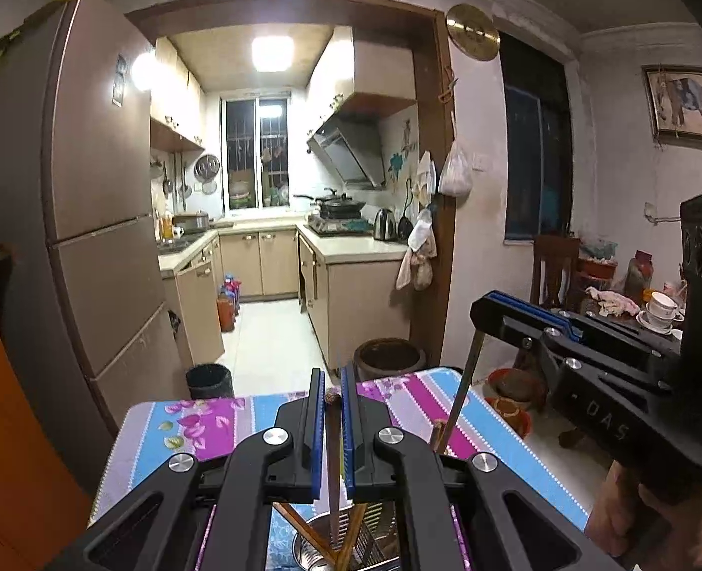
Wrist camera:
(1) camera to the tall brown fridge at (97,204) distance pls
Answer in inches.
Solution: Its depth is about 23.2 in.
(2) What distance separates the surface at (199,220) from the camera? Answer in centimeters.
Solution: The depth is 256.1 cm.
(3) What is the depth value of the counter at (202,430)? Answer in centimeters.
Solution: Looks like 49.6 cm.
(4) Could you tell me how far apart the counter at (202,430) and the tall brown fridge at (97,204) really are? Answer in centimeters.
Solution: My estimate is 63.6 cm.
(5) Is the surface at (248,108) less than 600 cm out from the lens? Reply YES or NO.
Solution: YES
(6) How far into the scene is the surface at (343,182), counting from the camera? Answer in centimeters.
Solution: That's 300.5 cm.
